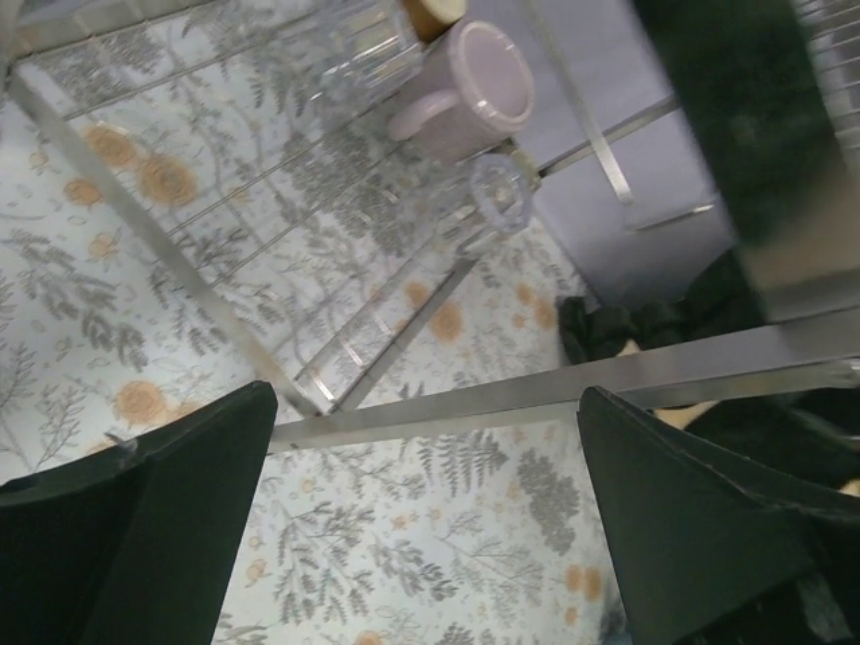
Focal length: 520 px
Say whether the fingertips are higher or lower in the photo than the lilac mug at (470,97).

lower

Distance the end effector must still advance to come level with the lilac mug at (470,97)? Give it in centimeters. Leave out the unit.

33.1

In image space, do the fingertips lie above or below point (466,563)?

above

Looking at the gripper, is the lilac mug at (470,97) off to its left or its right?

right

